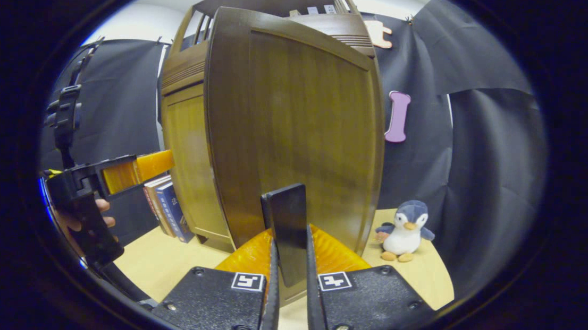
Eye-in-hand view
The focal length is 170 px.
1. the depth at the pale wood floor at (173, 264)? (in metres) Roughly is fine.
0.38 metres
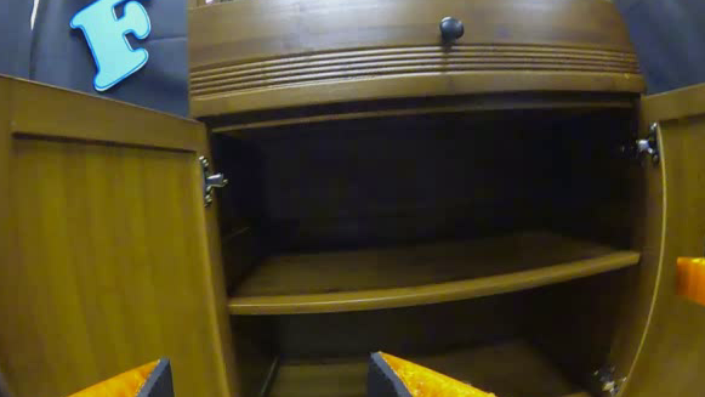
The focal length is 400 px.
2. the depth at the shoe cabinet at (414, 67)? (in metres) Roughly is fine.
0.39 metres
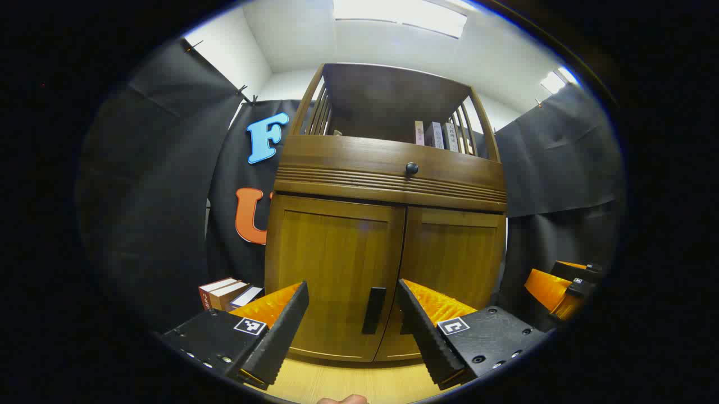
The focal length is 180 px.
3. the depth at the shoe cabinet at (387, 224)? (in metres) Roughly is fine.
0.35 metres
